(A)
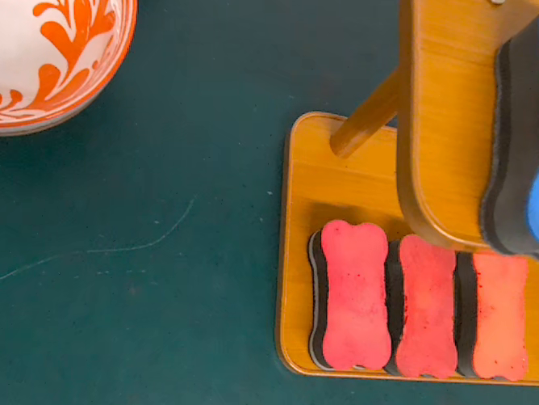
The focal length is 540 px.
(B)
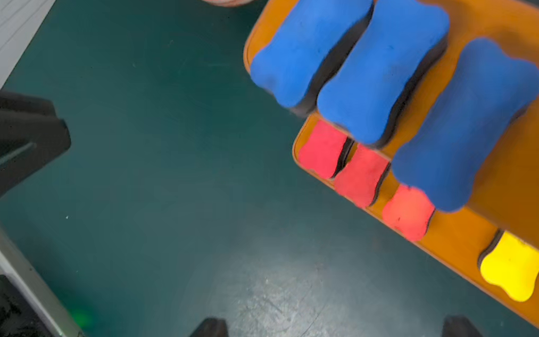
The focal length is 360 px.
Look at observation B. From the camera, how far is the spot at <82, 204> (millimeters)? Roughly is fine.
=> 448 millimeters.
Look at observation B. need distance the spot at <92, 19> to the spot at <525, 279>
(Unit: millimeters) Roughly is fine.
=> 540 millimeters.
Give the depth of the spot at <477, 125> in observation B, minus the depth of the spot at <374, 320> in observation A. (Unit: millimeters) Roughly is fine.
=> -126 millimeters.
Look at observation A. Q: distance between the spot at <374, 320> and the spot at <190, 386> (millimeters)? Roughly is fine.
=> 96 millimeters.
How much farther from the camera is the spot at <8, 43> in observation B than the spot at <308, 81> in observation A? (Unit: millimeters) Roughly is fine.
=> 190 millimeters.
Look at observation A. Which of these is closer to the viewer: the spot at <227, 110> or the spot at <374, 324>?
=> The spot at <374, 324>.
